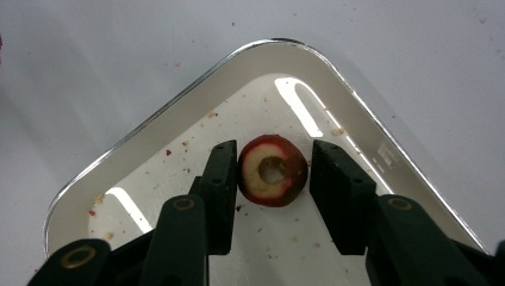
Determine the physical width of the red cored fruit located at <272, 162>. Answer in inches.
About 0.9 in
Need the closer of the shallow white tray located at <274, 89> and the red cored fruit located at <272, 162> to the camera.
The red cored fruit
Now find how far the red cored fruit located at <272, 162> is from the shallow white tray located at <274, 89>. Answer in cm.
About 4.6 cm
